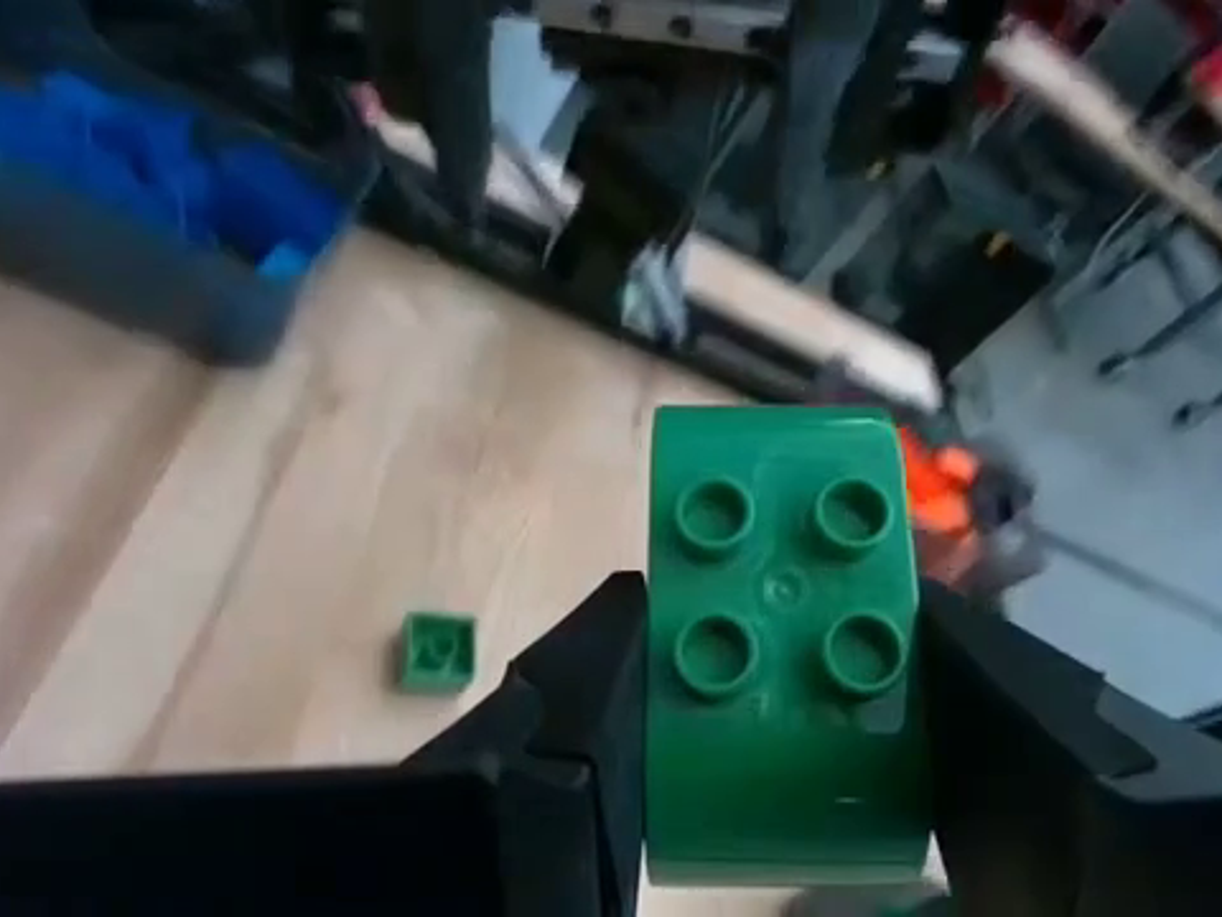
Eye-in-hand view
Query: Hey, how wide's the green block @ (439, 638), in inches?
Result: Close to 1.5 inches.
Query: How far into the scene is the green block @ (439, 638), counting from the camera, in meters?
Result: About 0.398 meters.
